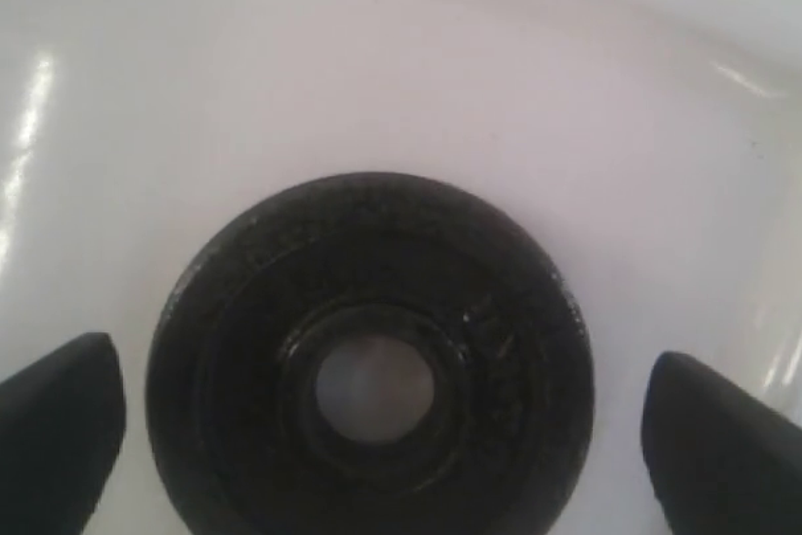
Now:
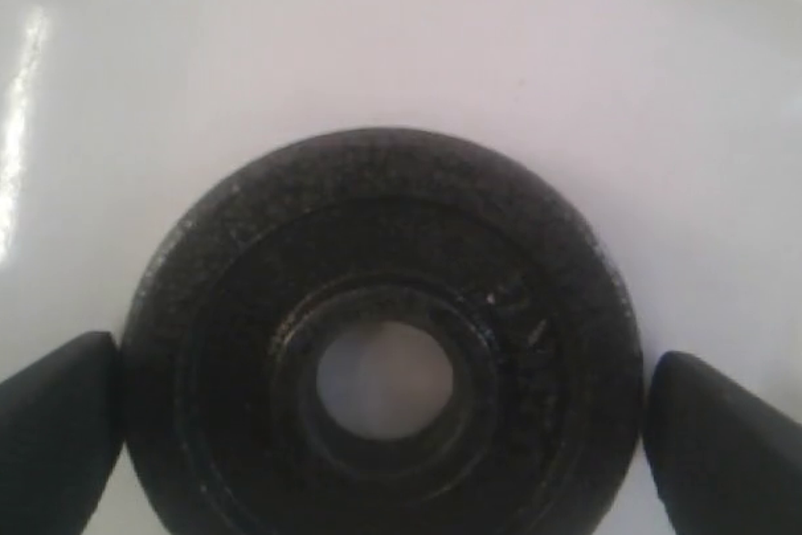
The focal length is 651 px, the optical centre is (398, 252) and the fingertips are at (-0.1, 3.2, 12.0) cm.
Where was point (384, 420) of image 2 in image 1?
[373, 428]
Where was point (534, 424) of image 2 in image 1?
[502, 427]
